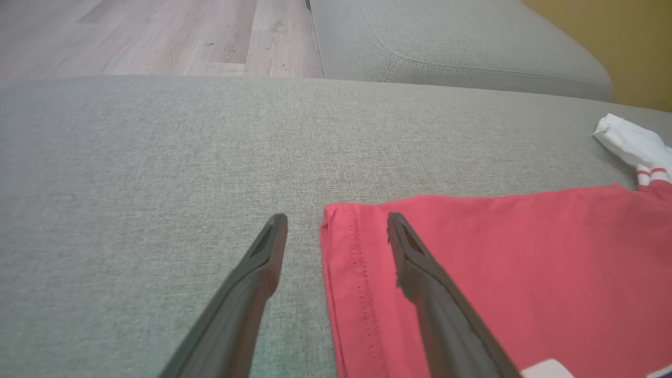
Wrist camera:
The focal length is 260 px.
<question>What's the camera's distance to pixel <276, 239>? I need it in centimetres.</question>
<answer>That's 9 cm.</answer>
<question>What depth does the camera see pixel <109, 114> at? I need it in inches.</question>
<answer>Looks like 7 in.</answer>
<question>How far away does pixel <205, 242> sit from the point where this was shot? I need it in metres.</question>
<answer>Pixel <205, 242> sits about 0.13 m away.</answer>
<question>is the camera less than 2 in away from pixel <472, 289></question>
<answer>No.</answer>
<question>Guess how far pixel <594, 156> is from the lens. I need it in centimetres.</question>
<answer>Close to 22 cm.</answer>
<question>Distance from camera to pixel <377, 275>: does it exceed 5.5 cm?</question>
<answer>Yes.</answer>
